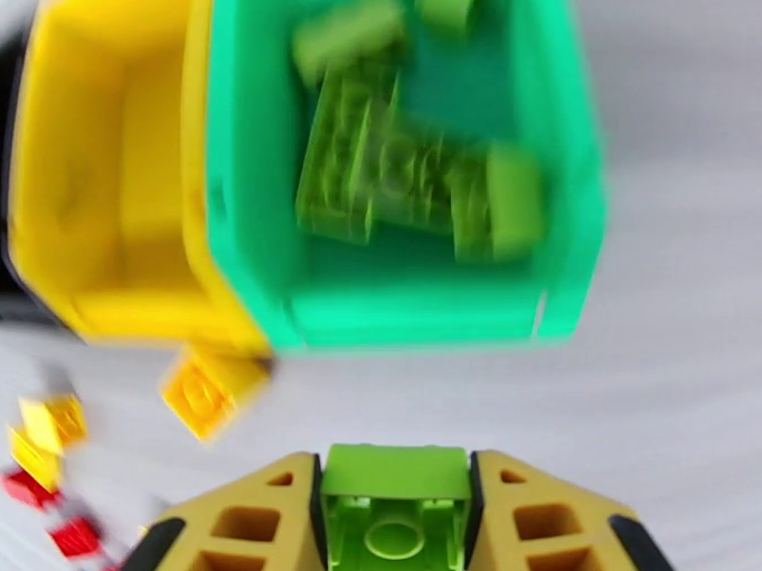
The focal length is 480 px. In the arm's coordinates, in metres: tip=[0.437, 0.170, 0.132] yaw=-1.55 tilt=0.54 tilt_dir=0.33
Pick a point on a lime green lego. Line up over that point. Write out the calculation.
Lime green lego: pixel (396, 497)
Spot straight below the gripper: (414, 476)
Offset right in the image ≈ 0.000 m
Offset up in the image ≈ 0.005 m (as if seen from straight overhead; perspective puts the point's pixel below the landing spot)
Image right, in the arm's axes = (cos(yaw), sin(yaw)) = (cos(-1.55), sin(-1.55)) = (0.021, -1.000)
Image up, in the arm's axes = (-sin(yaw), cos(yaw)) = (1.000, 0.021)
Move = offset right × image right + offset up × image up = 0.000 × (0.021, -1.000) + 0.005 × (1.000, 0.021) = (0.005, 0.000) m
Target = tip + move = (0.437, 0.170) + (0.005, 0.000) = (0.442, 0.170) m
Distance to move = √(0.005² + 0.000²) = 0.005 m
Lined up already (within 0.02 m)? 0.005 < 0.02, so yes
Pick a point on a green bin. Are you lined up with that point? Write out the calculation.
Green bin: pixel (407, 314)
Spot straight below the gripper: (414, 476)
Offset right in the image ≈ -0.013 m
Offset up in the image ≈ 0.026 m
Image right, in the arm's axes = (cos(yaw), sin(yaw)) = (cos(-1.55), sin(-1.55)) = (0.021, -1.000)
Image up, in the arm's axes = (-sin(yaw), cos(yaw)) = (1.000, 0.021)
Move = offset right × image right + offset up × image up = -0.013 × (0.021, -1.000) + 0.026 × (1.000, 0.021) = (0.026, 0.014) m
Target = tip + move = (0.437, 0.170) + (0.026, 0.014) = (0.463, 0.184) m
Distance to move = √(0.026² + 0.014²) = 0.030 m
Lined up (within 0.02 m)? 0.030 ≥ 0.02, so no
